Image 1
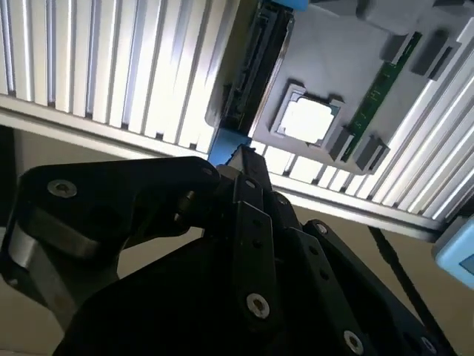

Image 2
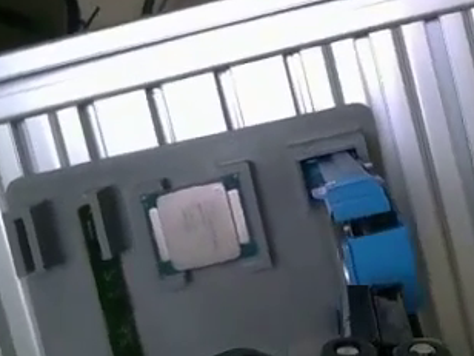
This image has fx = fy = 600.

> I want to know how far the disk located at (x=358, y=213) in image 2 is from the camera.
173 millimetres.
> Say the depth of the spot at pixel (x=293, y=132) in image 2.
327 millimetres.
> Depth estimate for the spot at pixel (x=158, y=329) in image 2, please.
353 millimetres.
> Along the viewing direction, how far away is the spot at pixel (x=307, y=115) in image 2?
326 millimetres.
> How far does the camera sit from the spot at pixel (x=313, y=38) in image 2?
326 millimetres.
